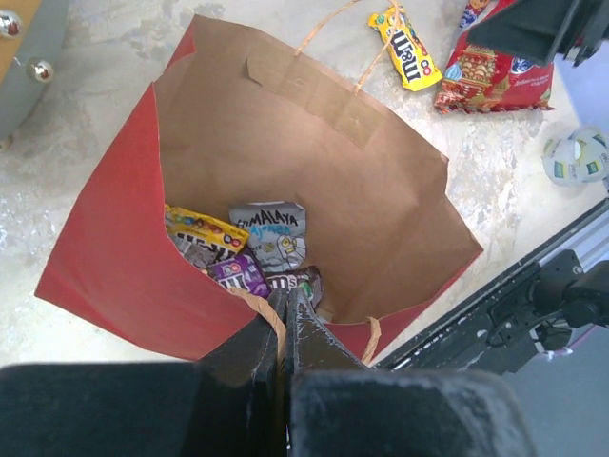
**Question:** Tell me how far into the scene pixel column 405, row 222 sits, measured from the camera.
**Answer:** 14.6 inches

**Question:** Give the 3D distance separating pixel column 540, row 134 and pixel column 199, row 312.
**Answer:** 26.2 inches

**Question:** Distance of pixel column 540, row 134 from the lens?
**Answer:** 24.5 inches

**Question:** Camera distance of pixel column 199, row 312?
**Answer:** 6.6 inches

